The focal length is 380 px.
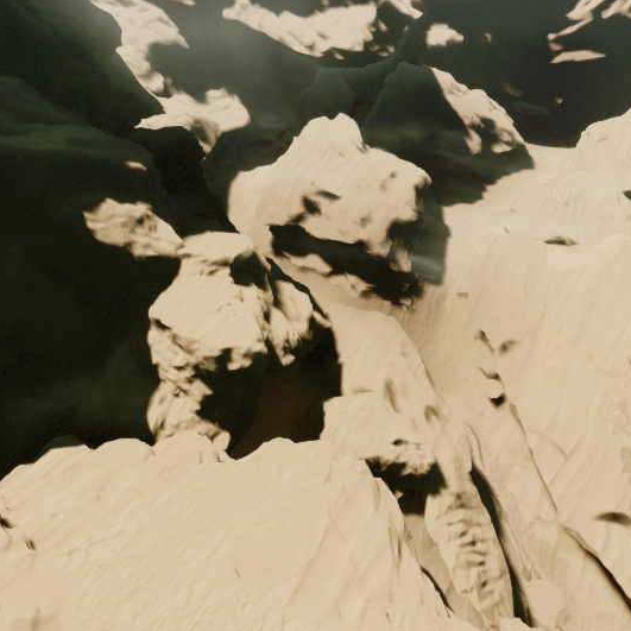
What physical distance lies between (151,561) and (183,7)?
5856 centimetres

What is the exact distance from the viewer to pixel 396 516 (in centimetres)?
1628

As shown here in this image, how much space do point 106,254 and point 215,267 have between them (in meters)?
5.34

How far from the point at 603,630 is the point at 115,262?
33.9 meters

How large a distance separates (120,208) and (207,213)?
9.46 metres

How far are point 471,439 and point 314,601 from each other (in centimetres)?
1968

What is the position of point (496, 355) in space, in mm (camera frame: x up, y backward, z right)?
(-3029, -29006, 13815)

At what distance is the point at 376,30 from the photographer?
134 feet

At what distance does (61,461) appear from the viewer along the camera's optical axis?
589 inches

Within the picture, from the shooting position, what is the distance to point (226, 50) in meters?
49.3

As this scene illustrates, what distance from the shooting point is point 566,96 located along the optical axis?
64.2 m

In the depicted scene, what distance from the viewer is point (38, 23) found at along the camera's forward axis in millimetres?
23417

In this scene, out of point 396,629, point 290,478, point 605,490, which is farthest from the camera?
point 605,490

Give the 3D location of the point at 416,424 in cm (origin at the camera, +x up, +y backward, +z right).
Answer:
(-649, -2293, 606)

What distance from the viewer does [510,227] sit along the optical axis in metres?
37.5

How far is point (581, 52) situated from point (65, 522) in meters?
87.3

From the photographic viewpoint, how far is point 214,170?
43.9 m

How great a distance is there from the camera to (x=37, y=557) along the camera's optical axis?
1155cm

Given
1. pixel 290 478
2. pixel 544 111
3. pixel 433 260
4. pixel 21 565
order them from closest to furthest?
pixel 21 565, pixel 290 478, pixel 433 260, pixel 544 111

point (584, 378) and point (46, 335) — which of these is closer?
point (46, 335)

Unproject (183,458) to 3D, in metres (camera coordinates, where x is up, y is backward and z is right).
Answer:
(-5.83, -15.94, -5.41)

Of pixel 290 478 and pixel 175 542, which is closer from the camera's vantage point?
pixel 175 542

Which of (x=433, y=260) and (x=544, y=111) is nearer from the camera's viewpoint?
(x=433, y=260)
